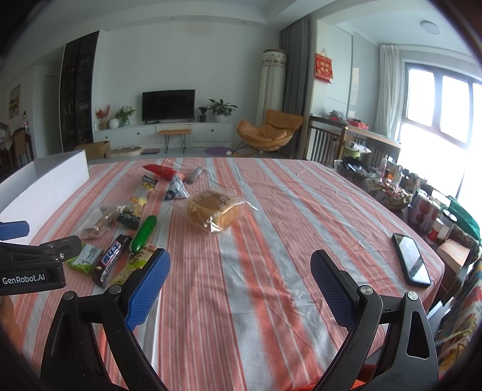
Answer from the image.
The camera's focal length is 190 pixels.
How wide does the hand have to open to take the bread at (213, 210)?
[A] 22cm
[B] 9cm
[C] 14cm
[B]
depth from camera for the bread at (213, 210)
[A] 29cm
[B] 57cm
[C] 14cm
[D] 113cm
[A]
